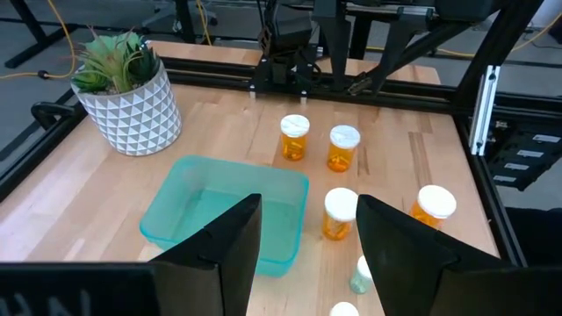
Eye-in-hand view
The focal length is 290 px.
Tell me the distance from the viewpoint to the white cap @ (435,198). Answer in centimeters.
35.9cm
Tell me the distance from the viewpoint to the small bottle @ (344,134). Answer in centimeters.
43.5cm
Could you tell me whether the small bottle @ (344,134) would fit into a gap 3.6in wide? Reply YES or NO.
YES
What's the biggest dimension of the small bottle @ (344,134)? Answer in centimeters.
7.5cm
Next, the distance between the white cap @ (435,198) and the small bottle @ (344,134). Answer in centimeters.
15.4cm
